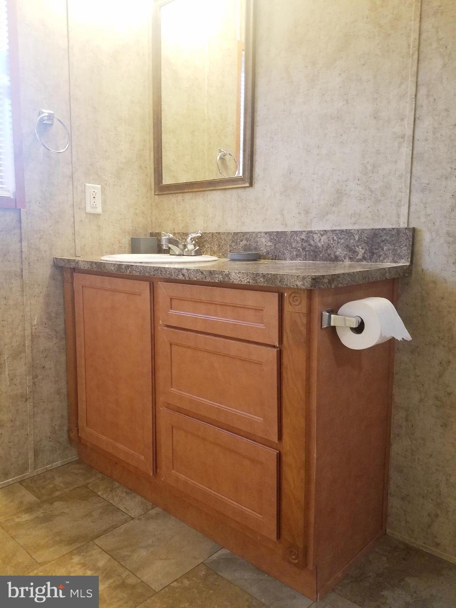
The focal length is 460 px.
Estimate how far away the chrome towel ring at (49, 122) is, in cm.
163.4
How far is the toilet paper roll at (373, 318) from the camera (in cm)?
103.9
